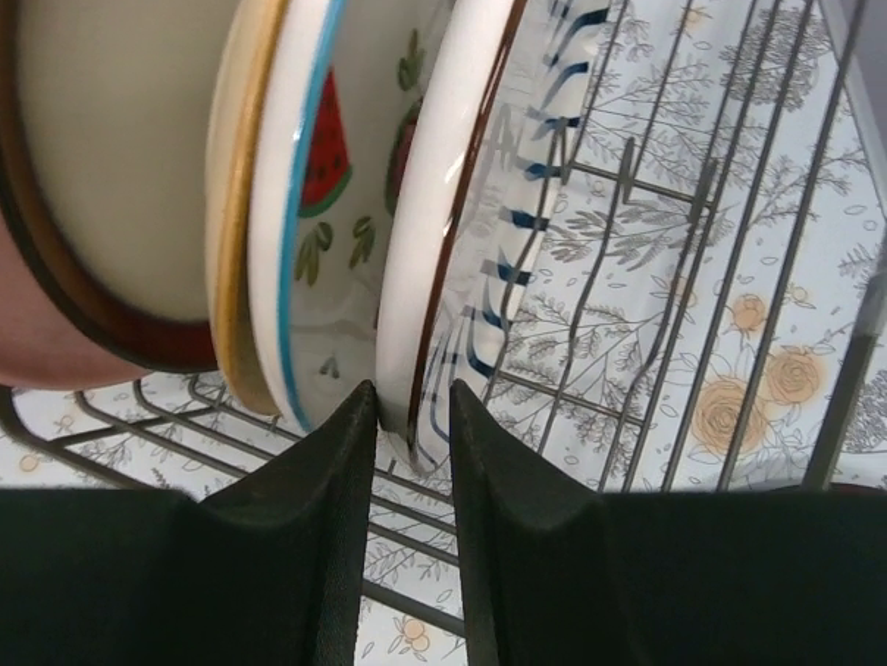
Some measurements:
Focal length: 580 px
Question: How far is the dish rack at (698, 243) laterally from where the fingertips are (cm)?
Answer: 14.9 cm right

Question: Check the distance from my fingertips to the tan plate at (234, 181). [cm]
Answer: around 6.8 cm

Question: Relative to the gripper, how far over to the left or right is the watermelon plate at (344, 181) (cm)?
Answer: 1.9 cm left

Question: Current distance from fingertips to the pink plate at (3, 291) (cm)?
Answer: around 11.2 cm

Question: how far is the watermelon plate at (344, 181) in front of gripper along the direction its pointing
[cm]
Answer: around 5.1 cm

Question: The dish rack at (698, 243) — how far ahead of the fingertips along the approach axis (cm)?
Answer: around 14.5 cm

